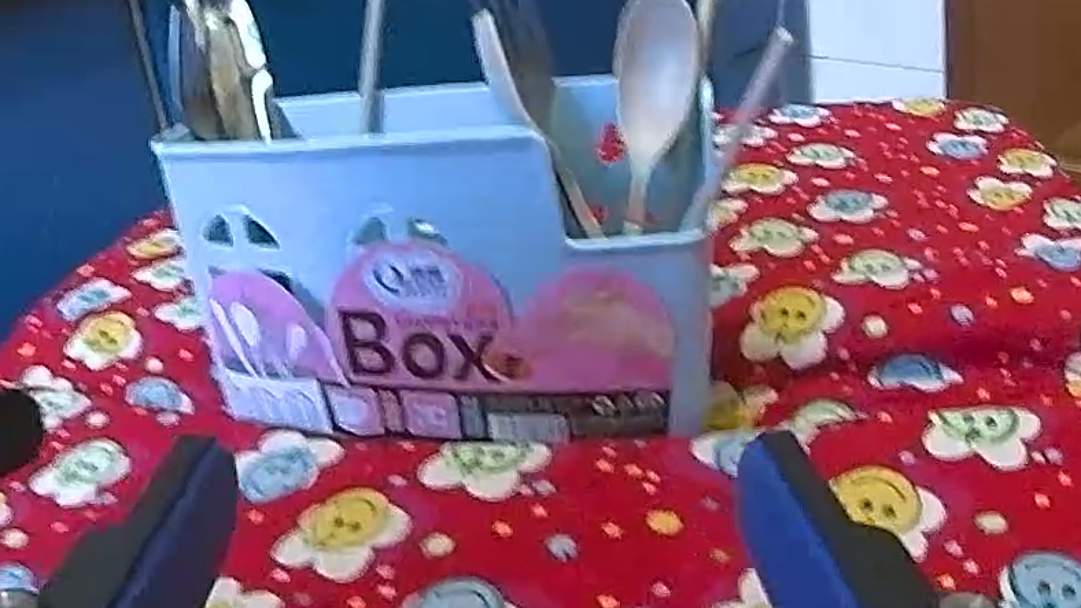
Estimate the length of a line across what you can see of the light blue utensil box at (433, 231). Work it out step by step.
True size ≈ 12.9 cm
Edge pixels: (425, 86), (445, 440)
Apparent size = √((445 − 425)² + (440 − 86)²) = 355 px
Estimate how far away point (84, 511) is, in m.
0.27
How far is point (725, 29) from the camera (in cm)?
134.3
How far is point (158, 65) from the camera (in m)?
0.75
